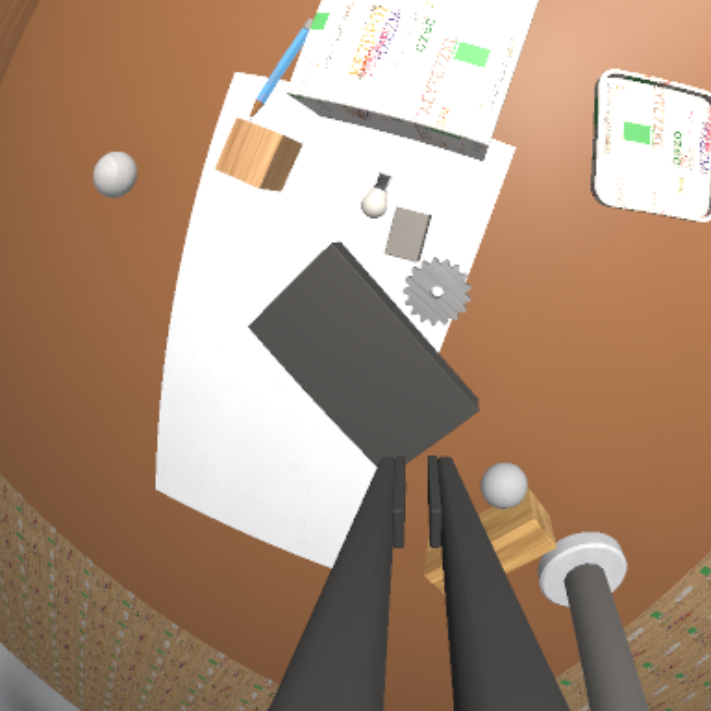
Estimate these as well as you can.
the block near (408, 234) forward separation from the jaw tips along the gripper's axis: 0.225 m.
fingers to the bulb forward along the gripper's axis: 0.233 m.
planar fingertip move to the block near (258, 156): Left 0.113 m, up 0.117 m.
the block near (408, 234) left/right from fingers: Left 0.006 m.
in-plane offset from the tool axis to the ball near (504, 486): Right 0.070 m, down 0.138 m.
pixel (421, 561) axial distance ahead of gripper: 0.249 m.
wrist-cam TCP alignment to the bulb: Left 0.028 m, up 0.082 m.
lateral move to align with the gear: Right 0.012 m.
